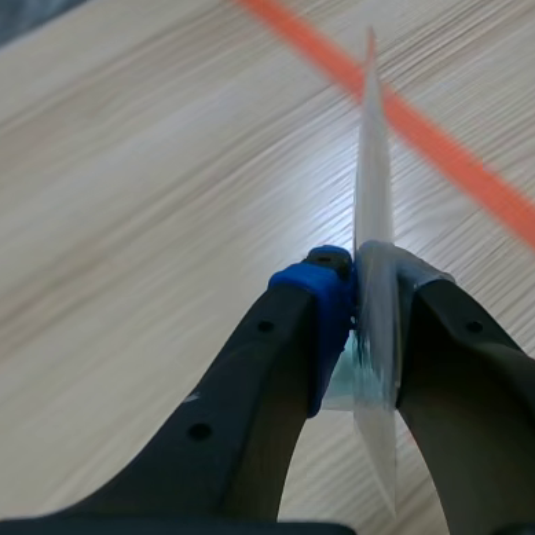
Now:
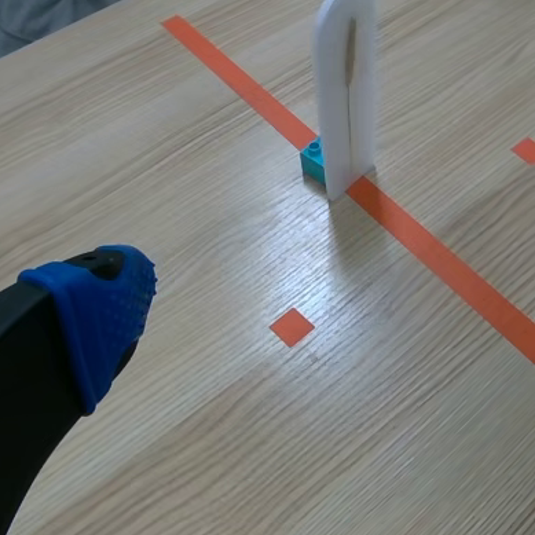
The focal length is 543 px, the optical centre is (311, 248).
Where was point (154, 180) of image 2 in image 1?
[225, 201]
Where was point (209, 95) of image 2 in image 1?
[291, 80]
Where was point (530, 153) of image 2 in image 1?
out of view
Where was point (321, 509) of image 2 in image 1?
out of view
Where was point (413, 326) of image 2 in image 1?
out of view
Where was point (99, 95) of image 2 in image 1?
[147, 82]
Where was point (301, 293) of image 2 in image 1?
hidden
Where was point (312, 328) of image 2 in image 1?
hidden
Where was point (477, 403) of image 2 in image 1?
out of view
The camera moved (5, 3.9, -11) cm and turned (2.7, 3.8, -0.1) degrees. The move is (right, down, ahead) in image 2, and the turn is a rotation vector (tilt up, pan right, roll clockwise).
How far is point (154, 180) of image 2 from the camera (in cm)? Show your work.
In image 1: (225, 201)
Lens distortion: small
With the camera's turn undone = (225, 201) rotated by (-2.7, -3.8, 0.1) degrees = (188, 226)
Shift in y = 226 - 180 = 46 px
Pixels from centre = 226 - 248 = -22 px
Depth = (focal length * move down - pixels from centre * move ahead) / shift = (543 * 3.9 - (-22) * (-11)) / 46 = (2117.7 - 242) / 46 = 1875.7 / 46 = 40.8 cm
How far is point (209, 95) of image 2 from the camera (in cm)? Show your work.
In image 1: (291, 80)
Lens distortion: small
With the camera's turn undone = (291, 80) rotated by (-2.7, -3.8, 0.1) degrees = (256, 107)
Shift in x = 256 - 209 = 47 px
Pixels from centre = 256 - 311 = -55 px
Depth = (focal length * move right - pixels from centre * move ahead) / shift = (543 * 5 - (-55) * (-11)) / 47 = (2715 - 605) / 47 = 2110 / 47 = 44.9 cm
